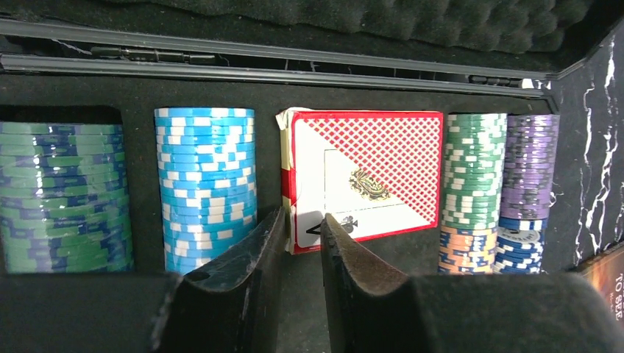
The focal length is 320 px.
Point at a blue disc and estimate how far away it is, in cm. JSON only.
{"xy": [185, 110], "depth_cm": 11.4}
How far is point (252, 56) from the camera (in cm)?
13.4
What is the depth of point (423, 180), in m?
0.172
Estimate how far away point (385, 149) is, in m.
0.159
